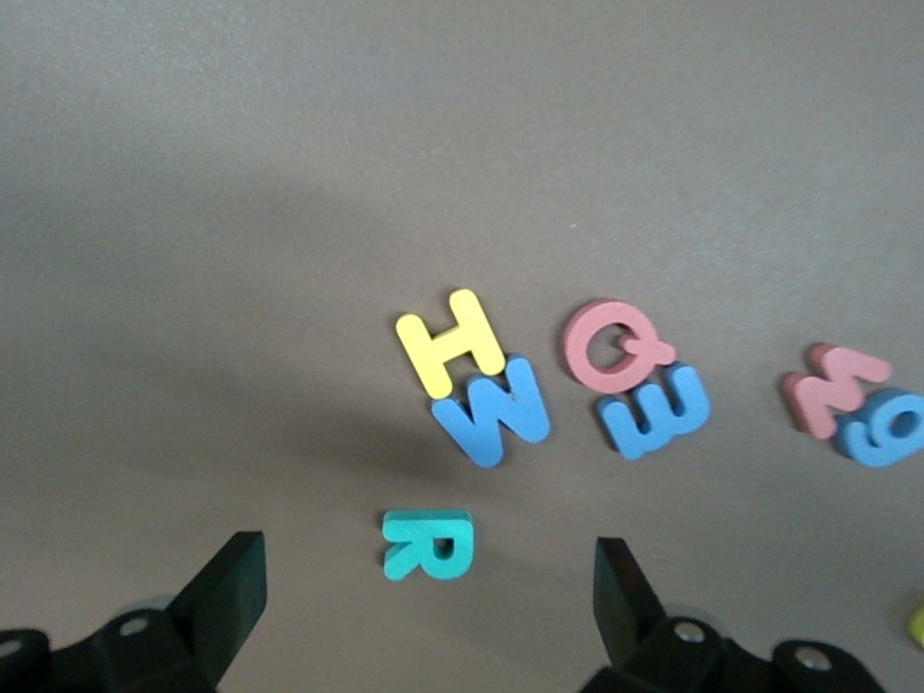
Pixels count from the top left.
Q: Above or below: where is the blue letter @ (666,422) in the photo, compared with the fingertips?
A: Above
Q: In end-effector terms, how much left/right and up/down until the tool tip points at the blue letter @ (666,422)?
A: Right: 8.3 centimeters, then up: 3.3 centimeters
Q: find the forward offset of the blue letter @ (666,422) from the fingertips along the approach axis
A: 4.1 centimeters
